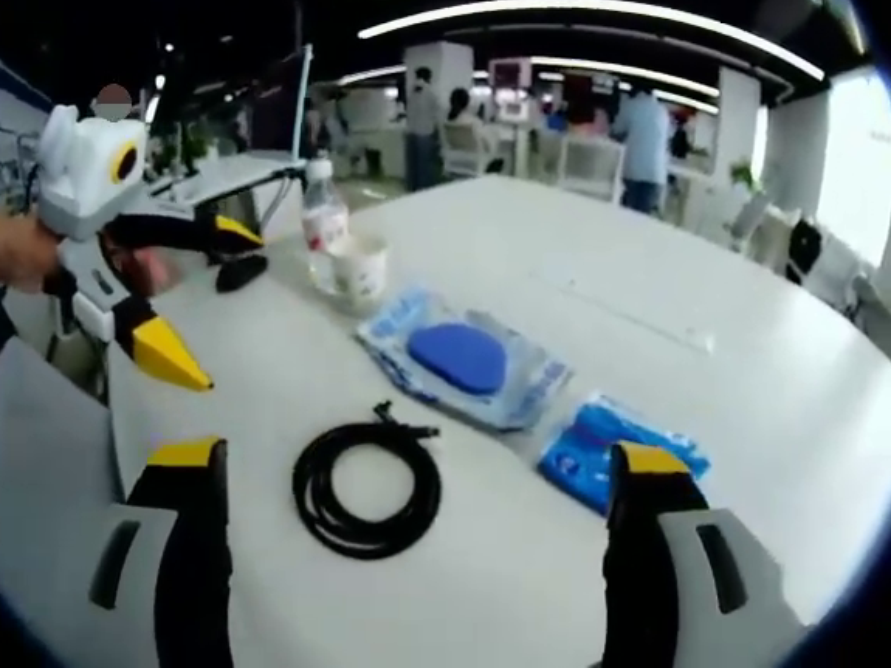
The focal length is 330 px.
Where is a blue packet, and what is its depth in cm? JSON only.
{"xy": [575, 462], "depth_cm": 20.8}
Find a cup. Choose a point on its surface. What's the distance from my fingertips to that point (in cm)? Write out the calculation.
Where the fingertips would meet: pixel (440, 435), depth ≈ 12.8 cm
Cup: pixel (358, 272), depth ≈ 36.4 cm
Ahead = object depth - fingertip depth = 36.4 - 12.8 = 23.6 cm
Right of the fingertips ≈ -7.2 cm
Down from the fingertips ≈ -8.8 cm
Straight-line distance = √(ahead² + right² + down²) = √(23.6² + (-7.2)² + (-8.8)²) = 26.2 cm
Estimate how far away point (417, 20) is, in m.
3.492
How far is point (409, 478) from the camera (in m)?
0.223
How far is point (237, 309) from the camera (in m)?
0.420
